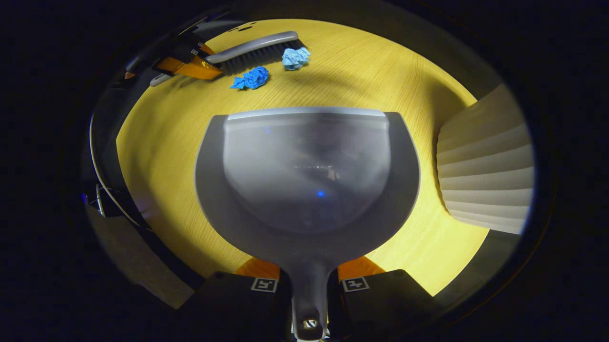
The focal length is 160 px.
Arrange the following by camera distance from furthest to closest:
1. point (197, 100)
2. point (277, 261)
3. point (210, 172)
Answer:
point (197, 100) → point (210, 172) → point (277, 261)

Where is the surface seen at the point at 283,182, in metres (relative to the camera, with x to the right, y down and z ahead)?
(-0.021, 0.008, 0.149)

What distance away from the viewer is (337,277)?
7.3cm

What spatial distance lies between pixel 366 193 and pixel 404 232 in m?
0.08

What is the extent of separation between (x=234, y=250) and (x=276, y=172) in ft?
0.41

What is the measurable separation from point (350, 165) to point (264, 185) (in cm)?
8.9

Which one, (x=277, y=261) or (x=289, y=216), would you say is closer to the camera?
(x=277, y=261)

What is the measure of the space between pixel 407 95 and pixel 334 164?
186 millimetres

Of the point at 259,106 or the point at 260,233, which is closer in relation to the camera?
the point at 260,233

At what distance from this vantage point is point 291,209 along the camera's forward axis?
5.69 inches

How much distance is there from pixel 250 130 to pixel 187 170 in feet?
0.38

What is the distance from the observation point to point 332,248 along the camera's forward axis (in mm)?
109

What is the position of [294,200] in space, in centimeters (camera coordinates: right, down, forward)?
(-1.1, 2.9, 14.6)

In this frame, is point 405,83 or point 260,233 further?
point 405,83

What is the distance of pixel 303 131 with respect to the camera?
0.482ft

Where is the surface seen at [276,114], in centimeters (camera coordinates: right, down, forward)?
(-2.9, -7.0, 14.2)

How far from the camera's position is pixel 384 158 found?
0.15 metres

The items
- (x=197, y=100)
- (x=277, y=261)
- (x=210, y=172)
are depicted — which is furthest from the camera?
(x=197, y=100)

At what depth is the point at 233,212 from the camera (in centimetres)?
13.0

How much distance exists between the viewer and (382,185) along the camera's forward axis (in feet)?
0.48

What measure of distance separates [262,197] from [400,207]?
13.2 cm

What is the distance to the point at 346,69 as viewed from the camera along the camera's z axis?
178 mm

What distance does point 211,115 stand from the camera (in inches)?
6.78
